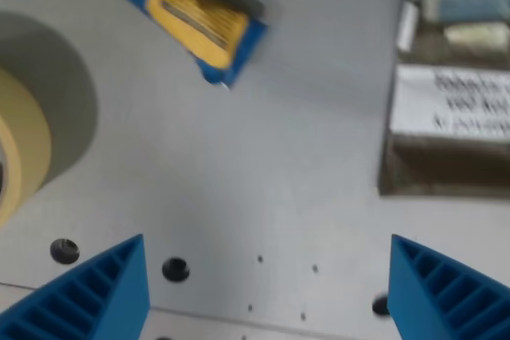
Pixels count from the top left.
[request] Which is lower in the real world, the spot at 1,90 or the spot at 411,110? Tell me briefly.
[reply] The spot at 411,110 is lower.
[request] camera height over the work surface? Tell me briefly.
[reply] The camera is at 35.4cm.
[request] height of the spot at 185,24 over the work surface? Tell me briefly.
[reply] Its height is 3.1cm.
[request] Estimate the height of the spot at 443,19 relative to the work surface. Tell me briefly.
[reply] It's 1.6cm up.
